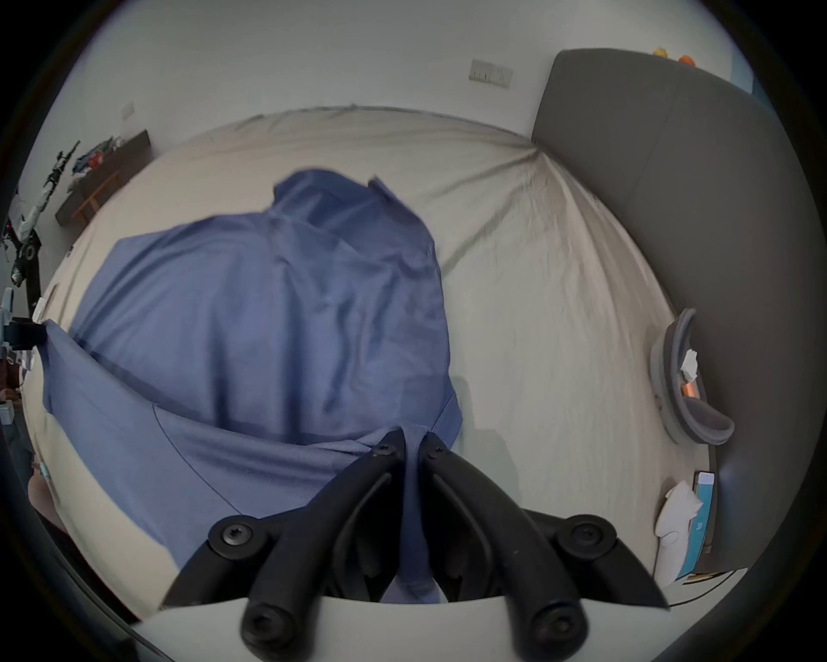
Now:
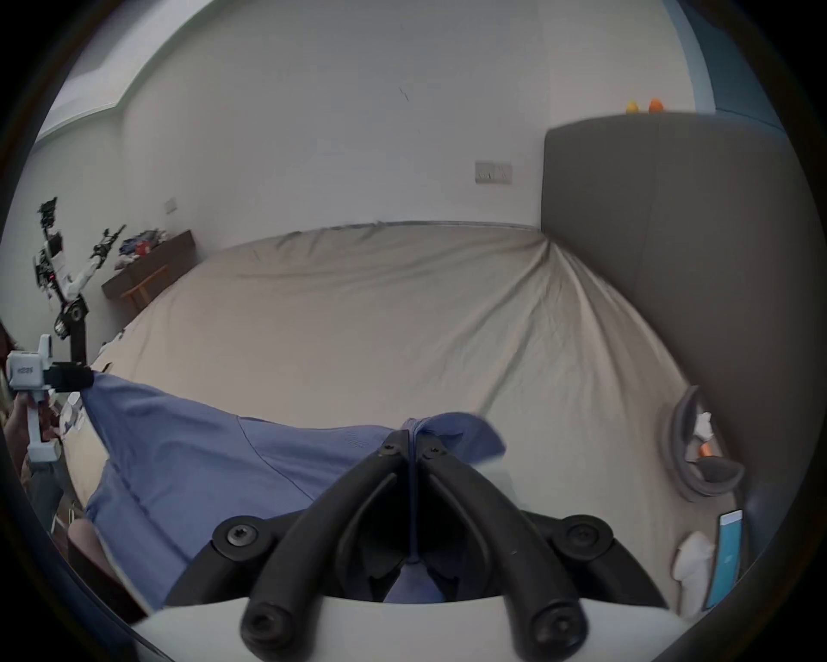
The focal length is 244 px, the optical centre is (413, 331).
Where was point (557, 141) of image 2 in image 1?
[569, 62]
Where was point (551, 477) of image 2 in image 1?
[530, 364]
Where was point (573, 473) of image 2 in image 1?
[557, 364]
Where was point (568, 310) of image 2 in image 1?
[553, 203]
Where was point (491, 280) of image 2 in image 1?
[469, 159]
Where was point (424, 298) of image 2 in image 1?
[388, 161]
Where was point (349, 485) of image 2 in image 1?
on the gripper
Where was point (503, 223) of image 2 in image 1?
[491, 126]
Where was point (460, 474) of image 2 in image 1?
on the gripper
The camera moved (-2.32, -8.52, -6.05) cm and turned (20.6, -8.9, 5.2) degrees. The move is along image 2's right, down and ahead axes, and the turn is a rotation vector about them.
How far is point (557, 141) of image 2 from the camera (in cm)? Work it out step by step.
Match in image 1: (569, 62)
Lens distortion: too large to triangulate
Estimated depth ≈ 66.3 cm
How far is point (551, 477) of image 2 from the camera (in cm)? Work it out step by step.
Match in image 1: (530, 364)
Lens distortion: too large to triangulate
Estimated depth ≈ 21.9 cm
